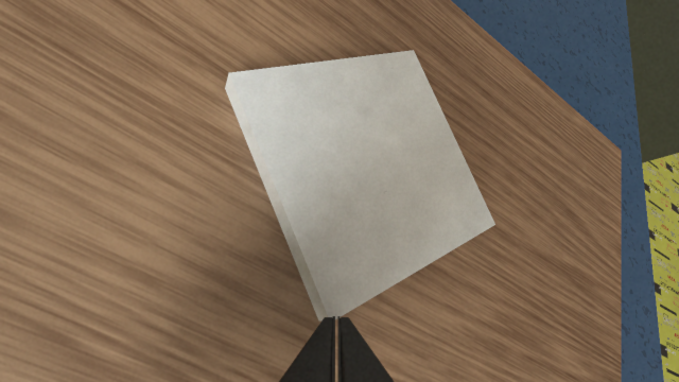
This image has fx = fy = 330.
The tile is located 0.057 meters from the end effector's fingertips.
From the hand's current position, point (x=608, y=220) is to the right.
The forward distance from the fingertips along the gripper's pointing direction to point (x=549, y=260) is 0.068 meters.
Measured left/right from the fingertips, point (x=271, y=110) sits 0.023 meters to the left.
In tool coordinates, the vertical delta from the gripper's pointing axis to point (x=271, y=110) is 0.067 meters up.
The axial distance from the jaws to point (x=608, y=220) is 0.106 meters.
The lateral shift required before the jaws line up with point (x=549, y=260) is 0.111 meters to the right.
